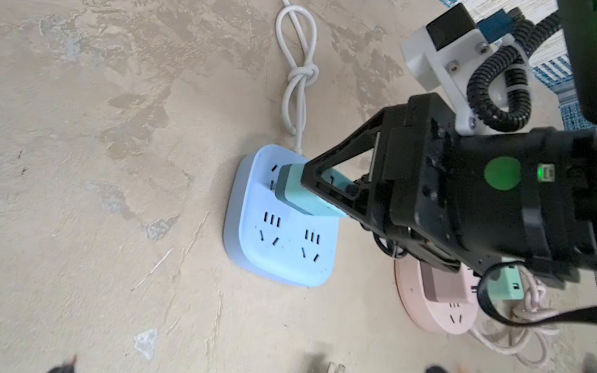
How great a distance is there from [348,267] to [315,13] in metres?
0.246

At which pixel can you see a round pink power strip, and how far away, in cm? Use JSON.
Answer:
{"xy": [434, 316], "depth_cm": 45.0}

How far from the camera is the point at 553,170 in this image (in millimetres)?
175

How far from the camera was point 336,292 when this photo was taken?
37.5 cm

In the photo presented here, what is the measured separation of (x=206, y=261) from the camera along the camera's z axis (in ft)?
0.982

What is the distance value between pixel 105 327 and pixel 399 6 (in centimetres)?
47.4

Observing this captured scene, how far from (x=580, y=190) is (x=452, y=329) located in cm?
32.9

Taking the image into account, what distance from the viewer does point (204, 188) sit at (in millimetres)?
303

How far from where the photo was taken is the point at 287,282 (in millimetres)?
322

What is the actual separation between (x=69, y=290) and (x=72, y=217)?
0.042m

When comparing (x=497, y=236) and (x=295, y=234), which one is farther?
(x=295, y=234)

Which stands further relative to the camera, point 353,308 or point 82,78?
point 353,308

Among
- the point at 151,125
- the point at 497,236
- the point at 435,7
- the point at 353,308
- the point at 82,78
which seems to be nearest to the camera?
the point at 497,236

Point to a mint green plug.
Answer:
(503, 287)

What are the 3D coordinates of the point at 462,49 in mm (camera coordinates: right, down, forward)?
(100, -80, 239)

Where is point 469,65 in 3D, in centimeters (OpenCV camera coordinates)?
(10.1, -6.9, 23.4)

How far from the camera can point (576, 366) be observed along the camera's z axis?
0.634 metres

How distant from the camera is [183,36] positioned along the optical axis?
301 millimetres

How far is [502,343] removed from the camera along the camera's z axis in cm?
52.4
